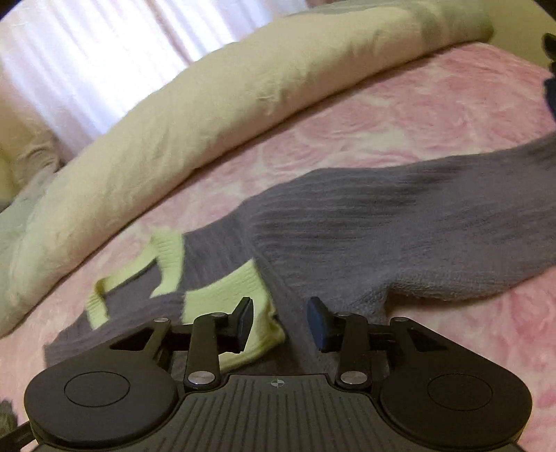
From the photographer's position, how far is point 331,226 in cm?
21.3

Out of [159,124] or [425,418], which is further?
[159,124]

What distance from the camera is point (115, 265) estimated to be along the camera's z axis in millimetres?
346

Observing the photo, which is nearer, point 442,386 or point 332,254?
point 442,386

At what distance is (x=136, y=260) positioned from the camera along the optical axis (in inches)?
12.27

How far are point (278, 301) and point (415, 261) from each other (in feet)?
0.340

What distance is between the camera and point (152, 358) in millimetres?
62

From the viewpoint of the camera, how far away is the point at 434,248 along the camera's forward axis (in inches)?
6.58

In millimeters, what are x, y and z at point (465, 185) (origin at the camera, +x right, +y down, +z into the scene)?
(169, -47, 179)

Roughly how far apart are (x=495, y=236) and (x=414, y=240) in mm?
72

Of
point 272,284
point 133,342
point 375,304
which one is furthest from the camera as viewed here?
point 272,284

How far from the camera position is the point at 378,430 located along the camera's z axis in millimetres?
38

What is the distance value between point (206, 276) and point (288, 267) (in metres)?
0.088

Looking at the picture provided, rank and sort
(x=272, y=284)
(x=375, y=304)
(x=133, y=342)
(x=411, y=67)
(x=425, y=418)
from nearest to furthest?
(x=425, y=418)
(x=133, y=342)
(x=375, y=304)
(x=272, y=284)
(x=411, y=67)

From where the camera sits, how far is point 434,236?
173mm

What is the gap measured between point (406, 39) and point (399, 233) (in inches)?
15.01

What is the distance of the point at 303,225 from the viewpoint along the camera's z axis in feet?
0.727

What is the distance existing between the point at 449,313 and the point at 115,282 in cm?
38.1

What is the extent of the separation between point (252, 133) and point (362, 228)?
0.237m

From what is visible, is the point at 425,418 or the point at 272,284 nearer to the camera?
the point at 425,418

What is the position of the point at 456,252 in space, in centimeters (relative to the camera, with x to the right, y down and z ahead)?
(13.4, 1.1, 15.7)

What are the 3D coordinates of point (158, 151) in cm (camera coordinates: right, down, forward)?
(-17.7, -13.2, 35.1)

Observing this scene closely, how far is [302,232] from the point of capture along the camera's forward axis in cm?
22.0
